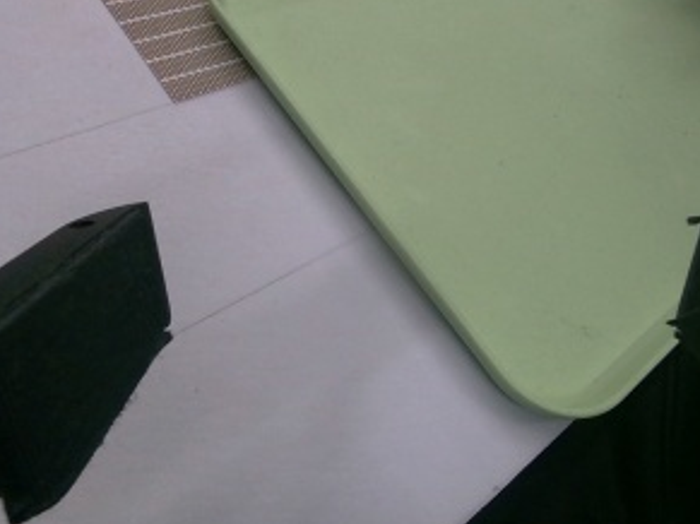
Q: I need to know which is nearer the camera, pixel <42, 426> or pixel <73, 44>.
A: pixel <42, 426>
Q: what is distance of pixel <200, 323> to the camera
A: around 7.3 inches
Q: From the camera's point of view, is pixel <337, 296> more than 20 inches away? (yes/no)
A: no
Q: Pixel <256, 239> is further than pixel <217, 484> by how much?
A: around 1.7 inches
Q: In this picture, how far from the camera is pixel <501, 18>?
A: around 11.7 inches
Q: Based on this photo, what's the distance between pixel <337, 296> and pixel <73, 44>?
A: around 6.2 inches
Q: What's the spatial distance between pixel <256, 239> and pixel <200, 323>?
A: around 1.6 inches
